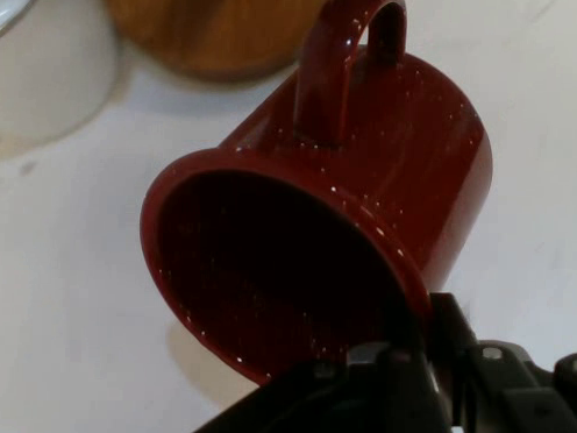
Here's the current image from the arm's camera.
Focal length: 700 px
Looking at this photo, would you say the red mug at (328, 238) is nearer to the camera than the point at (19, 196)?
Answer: Yes
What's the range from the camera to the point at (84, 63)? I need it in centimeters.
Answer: 37.2 cm
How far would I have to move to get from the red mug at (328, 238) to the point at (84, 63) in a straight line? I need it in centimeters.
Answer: 19.7 cm
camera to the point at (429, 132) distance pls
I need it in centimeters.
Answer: 19.4 cm
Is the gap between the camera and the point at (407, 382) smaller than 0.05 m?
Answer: No
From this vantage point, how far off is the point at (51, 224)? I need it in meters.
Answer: 0.388 m
